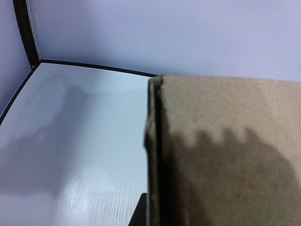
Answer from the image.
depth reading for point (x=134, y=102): 41 centimeters
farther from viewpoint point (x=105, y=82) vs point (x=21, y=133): Point (x=105, y=82)
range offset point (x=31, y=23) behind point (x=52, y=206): 13 centimeters
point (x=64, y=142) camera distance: 32 centimeters
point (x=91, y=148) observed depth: 32 centimeters
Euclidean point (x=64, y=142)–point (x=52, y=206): 14 centimeters
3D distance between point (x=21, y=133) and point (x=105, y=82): 27 centimeters
